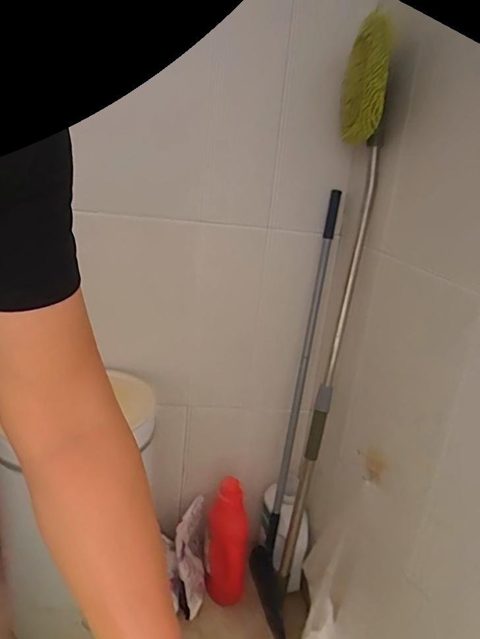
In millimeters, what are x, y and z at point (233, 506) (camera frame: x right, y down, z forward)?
(-16, 432, 1058)

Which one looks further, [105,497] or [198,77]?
[198,77]

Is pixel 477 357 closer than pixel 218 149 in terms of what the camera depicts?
Yes

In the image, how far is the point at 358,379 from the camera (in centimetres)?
95.6

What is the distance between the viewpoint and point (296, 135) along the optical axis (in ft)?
3.23

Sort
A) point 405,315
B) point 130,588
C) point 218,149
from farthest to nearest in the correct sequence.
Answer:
point 218,149 → point 405,315 → point 130,588

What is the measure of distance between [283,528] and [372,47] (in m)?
1.01

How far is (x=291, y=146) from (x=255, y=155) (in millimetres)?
80

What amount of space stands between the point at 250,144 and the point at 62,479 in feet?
2.83

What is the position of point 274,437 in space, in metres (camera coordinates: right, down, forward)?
(0.084, 0.286, 1.113)

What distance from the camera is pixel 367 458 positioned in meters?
0.97

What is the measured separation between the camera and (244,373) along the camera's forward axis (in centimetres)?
112.0

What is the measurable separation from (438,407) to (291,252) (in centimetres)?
47.3

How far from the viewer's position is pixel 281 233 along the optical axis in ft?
3.56

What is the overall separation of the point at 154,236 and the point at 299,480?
0.70 metres

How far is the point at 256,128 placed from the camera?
3.299ft

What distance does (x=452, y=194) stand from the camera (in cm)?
62.2

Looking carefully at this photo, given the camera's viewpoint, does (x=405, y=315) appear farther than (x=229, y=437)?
No

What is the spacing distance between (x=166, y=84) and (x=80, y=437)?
39.03 inches

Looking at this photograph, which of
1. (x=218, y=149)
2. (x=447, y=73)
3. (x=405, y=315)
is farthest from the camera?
(x=218, y=149)

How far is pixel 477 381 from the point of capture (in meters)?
0.69

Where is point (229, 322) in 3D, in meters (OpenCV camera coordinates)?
(-0.027, 0.007, 1.143)

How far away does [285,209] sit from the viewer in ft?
3.37
